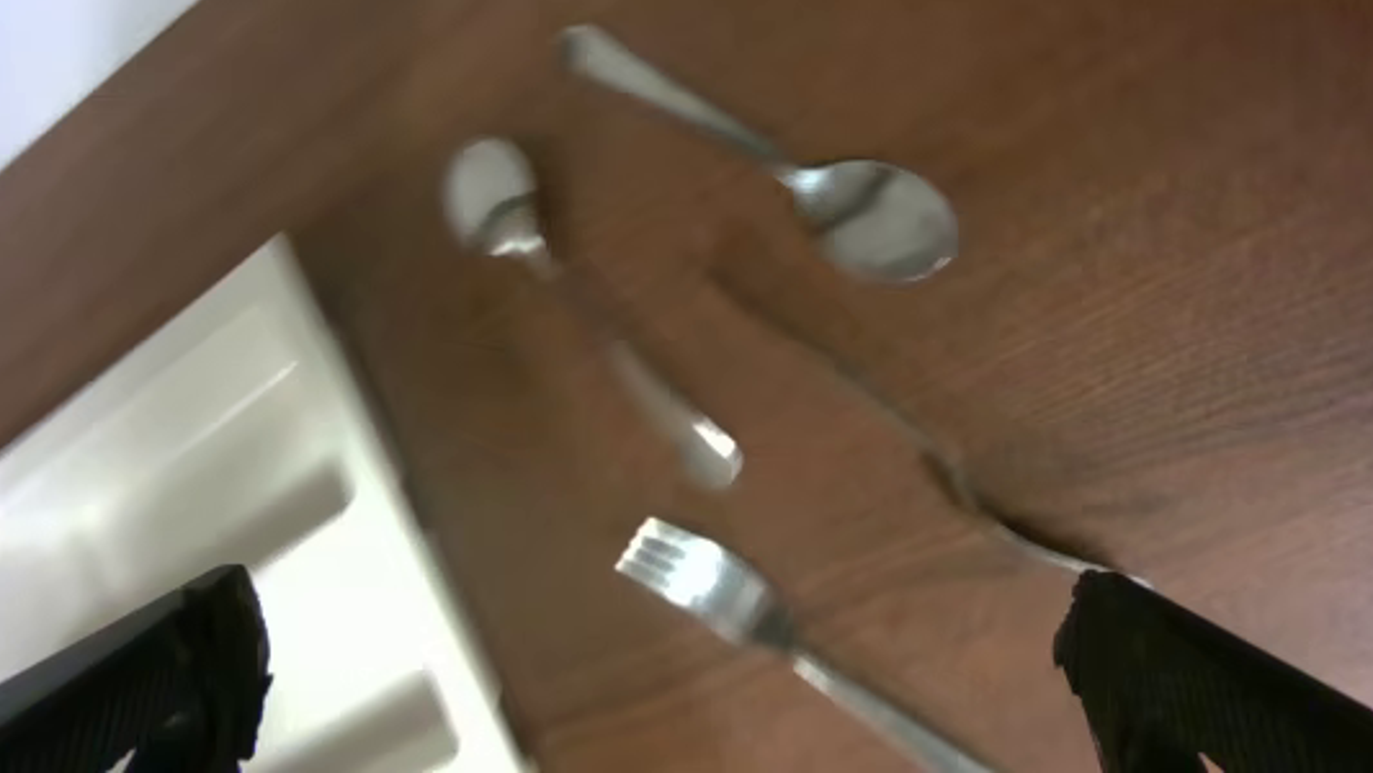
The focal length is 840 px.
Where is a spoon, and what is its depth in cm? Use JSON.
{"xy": [490, 204], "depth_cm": 36.0}
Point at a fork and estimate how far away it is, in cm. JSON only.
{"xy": [673, 563], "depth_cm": 32.9}
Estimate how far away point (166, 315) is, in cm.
43.2
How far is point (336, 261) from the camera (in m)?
0.40
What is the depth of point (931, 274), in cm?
30.6
